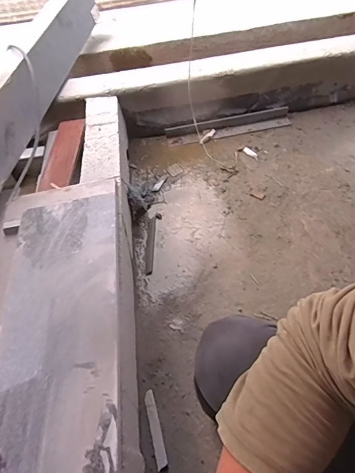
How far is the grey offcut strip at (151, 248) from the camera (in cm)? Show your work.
Opposite edges: (156, 212), (145, 276)
Physical span ≈ 19.1 cm
Span in the image = √((156 − 145)² + (276 − 212)²) = 65 px
Focal length ≈ 350 px
Depth = focal length × physical span / span in the image = 350 × 19.1 / 65 = 102.8 cm
